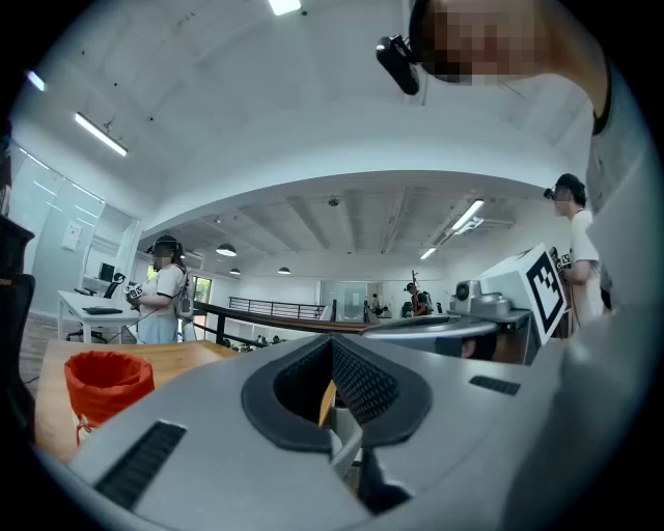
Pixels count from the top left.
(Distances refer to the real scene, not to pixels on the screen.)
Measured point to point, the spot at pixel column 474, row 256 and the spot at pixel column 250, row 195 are 648.0cm apart.
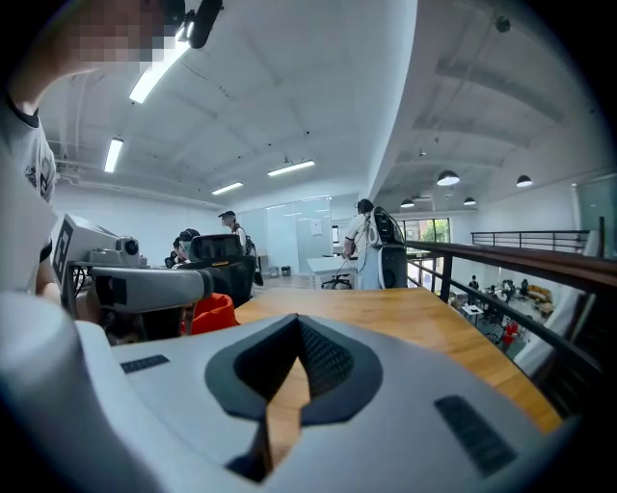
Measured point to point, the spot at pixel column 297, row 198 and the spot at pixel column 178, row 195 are 382.3cm apart.
